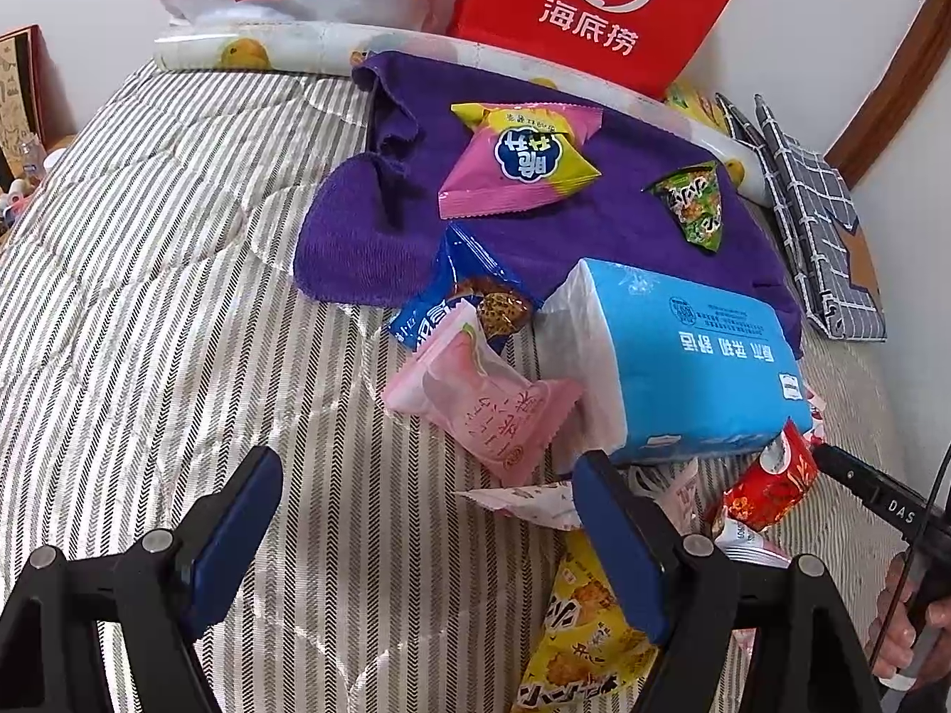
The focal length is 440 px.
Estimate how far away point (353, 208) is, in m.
0.190
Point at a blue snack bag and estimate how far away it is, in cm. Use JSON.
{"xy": [468, 273], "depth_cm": 18.1}
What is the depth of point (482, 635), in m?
0.148
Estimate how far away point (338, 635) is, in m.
0.137
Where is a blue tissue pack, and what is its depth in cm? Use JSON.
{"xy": [686, 369], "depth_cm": 16.2}
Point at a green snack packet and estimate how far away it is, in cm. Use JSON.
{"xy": [689, 193], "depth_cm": 28.8}
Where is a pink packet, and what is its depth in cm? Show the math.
Location: (503, 417)
Edges: (419, 349), (551, 437)
Size in the image = sqrt((551 - 419)^2 + (437 - 349)^2) = 159 px
True size ≈ 6.6 cm
Depth = focal length * true size / size in the image = 440 * 6.6 / 159 = 18.3 cm
